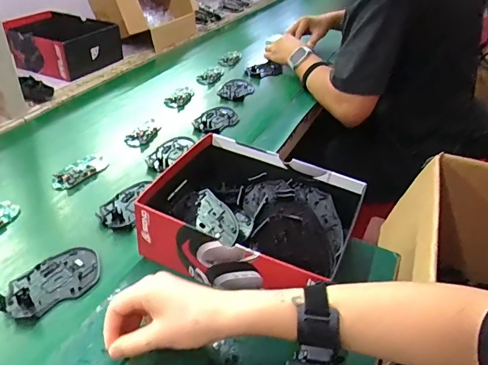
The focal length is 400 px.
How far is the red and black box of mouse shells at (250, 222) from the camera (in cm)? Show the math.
Endpoints: (140, 195), (342, 259)
Actual size ≈ 27.7 cm
Apparent size = √((342 - 140)² + (259 - 195)²) = 212 px
Depth = focal length · actual size / apparent size = 400 · 27.7 / 212 = 52.3 cm
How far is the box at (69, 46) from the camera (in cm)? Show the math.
Endpoints: (5, 33), (123, 58)
Actual size ≈ 29.1 cm
Apparent size = √((123 - 5)² + (58 - 33)²) = 121 px
Depth = focal length · actual size / apparent size = 400 · 29.1 / 121 = 96.2 cm
